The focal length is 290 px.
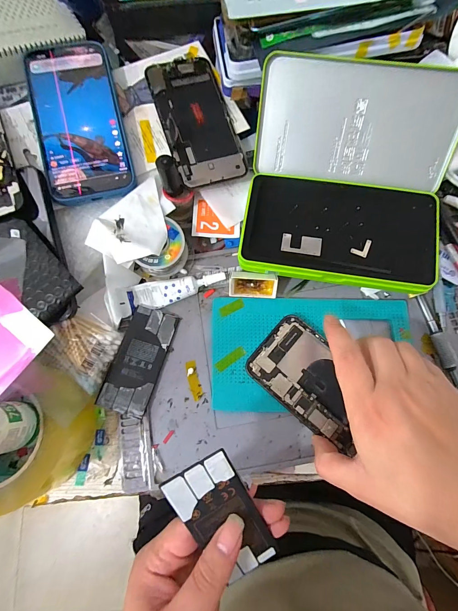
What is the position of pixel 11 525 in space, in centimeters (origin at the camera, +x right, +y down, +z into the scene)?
(-66.1, 67.5, 88.8)

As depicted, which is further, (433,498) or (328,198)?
(328,198)

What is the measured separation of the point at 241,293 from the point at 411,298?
0.578 ft

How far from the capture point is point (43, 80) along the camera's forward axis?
0.977 feet

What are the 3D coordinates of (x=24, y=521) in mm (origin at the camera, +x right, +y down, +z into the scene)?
(-628, 665, 892)

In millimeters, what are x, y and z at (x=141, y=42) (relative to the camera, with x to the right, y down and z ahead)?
(-98, -296, 336)

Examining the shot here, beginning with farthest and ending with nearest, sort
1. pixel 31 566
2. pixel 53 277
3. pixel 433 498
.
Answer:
pixel 31 566 → pixel 53 277 → pixel 433 498

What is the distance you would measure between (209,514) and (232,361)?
0.412 ft

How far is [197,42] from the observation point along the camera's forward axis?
0.329 metres

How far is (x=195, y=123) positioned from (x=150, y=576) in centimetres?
38.8

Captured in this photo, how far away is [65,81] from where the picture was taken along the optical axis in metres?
0.297

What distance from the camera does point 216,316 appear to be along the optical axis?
0.953 feet

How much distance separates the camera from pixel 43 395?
0.247m

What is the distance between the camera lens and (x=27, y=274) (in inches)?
10.11

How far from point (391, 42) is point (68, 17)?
331 millimetres

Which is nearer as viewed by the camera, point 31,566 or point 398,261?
point 398,261

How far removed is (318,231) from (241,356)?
148 millimetres

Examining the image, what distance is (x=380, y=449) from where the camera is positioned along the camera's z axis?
178mm

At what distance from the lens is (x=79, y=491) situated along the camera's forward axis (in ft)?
0.861

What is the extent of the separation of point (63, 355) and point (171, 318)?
10.1 cm

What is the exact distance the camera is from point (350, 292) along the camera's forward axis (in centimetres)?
30.0

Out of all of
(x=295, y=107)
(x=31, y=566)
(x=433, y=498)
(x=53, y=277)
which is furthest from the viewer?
(x=31, y=566)
